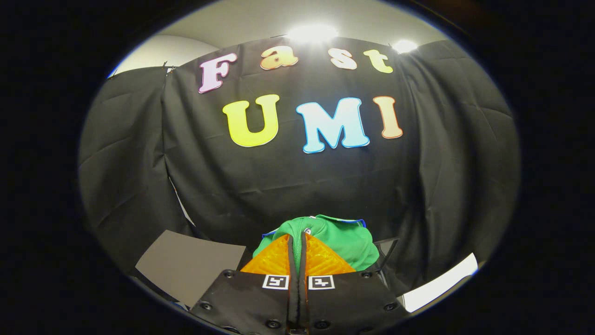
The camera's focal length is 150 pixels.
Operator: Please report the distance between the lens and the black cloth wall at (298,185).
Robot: 33.3 inches
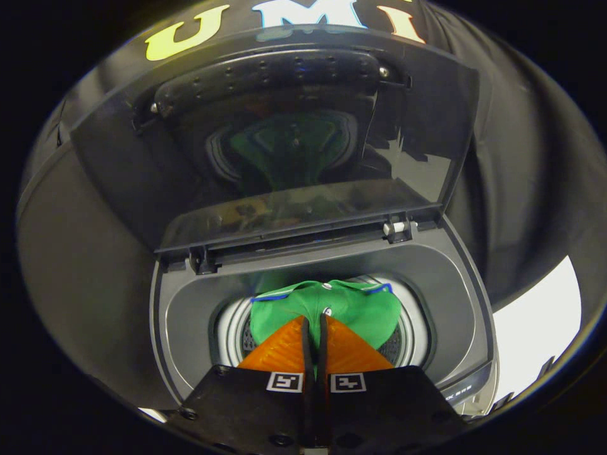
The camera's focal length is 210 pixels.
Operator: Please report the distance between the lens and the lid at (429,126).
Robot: 5.3 inches
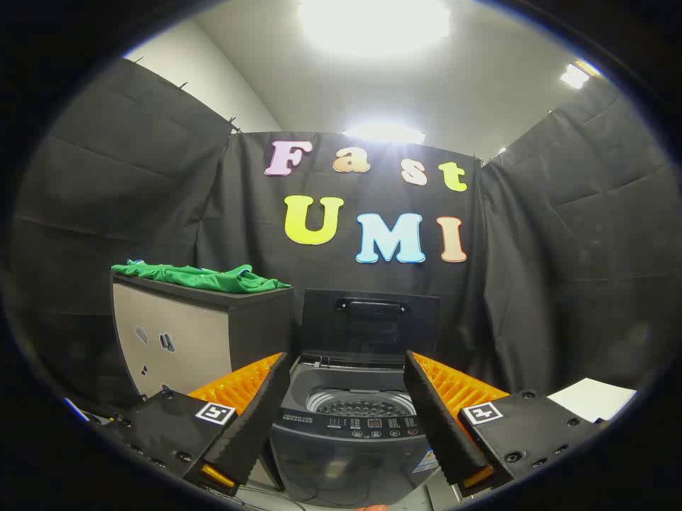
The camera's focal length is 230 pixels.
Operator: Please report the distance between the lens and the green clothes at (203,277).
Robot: 14.0 inches
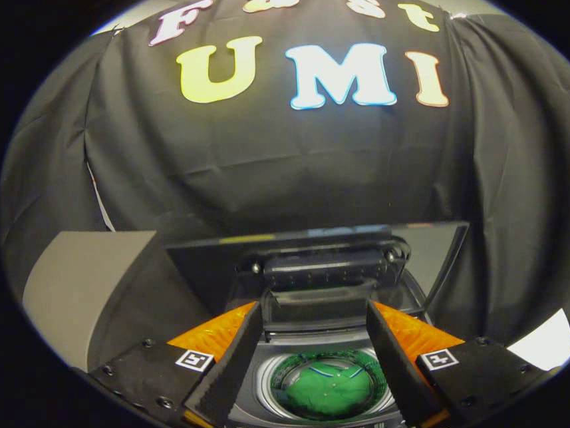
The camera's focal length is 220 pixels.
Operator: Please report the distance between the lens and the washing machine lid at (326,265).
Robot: 9.0 inches
